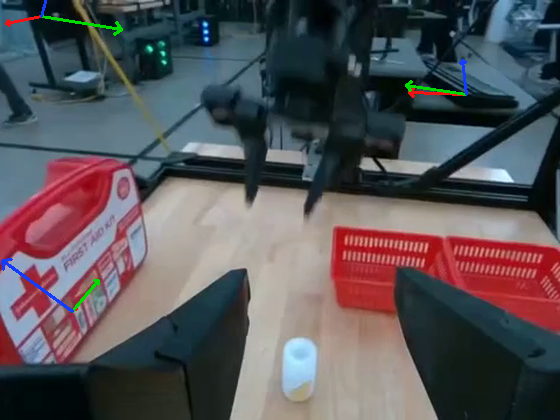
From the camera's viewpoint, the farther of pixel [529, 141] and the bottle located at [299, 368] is pixel [529, 141].
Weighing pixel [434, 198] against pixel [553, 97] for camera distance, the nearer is pixel [553, 97].
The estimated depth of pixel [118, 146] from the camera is 2943 mm.
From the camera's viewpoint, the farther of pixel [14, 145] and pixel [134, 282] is pixel [14, 145].
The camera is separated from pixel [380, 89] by 998 mm.
